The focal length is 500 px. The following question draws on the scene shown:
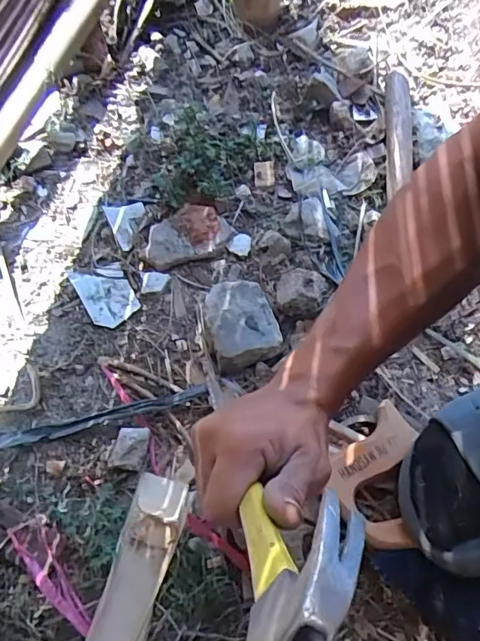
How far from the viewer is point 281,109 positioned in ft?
2.37

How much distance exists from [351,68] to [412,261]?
484mm

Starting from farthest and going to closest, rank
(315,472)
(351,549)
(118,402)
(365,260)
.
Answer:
(118,402)
(365,260)
(315,472)
(351,549)

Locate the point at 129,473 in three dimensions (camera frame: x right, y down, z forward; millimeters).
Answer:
(-107, 148, 484)

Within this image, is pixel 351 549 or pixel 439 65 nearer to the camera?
pixel 351 549

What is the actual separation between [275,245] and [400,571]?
0.37 meters

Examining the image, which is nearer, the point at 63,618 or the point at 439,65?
the point at 63,618

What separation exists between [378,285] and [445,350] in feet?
0.84

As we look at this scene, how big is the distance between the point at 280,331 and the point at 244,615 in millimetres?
271

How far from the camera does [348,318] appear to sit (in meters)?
0.37

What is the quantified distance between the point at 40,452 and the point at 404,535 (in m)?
0.35

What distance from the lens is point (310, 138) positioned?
0.70 meters

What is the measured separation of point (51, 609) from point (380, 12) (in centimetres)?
89.2

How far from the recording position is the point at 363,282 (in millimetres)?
376

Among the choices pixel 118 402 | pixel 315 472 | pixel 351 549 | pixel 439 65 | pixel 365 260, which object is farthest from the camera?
pixel 439 65

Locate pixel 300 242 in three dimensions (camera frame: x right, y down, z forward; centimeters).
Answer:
(7.3, -9.4, 60.7)

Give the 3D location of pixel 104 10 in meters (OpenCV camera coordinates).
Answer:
(-0.201, -0.460, 0.756)

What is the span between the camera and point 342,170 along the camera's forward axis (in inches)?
26.19

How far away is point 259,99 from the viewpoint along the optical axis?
720 millimetres

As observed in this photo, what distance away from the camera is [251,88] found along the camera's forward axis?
732mm

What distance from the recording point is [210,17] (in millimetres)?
786

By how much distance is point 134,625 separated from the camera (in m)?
0.42

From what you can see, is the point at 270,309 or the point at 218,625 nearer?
the point at 218,625
